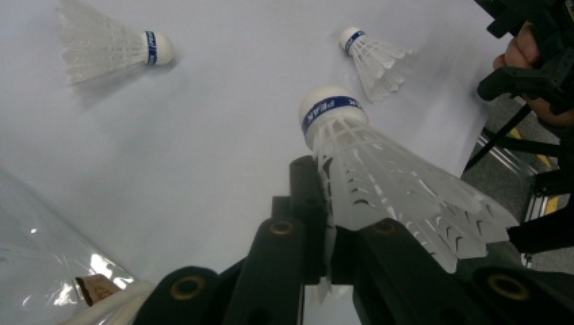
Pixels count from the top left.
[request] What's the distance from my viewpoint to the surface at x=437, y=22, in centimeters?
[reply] 38cm
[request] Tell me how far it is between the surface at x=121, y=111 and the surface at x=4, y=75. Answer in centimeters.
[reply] 8cm
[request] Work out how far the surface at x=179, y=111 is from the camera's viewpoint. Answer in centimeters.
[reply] 25cm
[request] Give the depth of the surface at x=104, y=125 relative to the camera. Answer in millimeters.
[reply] 230mm
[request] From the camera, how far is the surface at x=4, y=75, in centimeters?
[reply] 22cm
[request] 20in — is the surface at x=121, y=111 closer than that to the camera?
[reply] yes
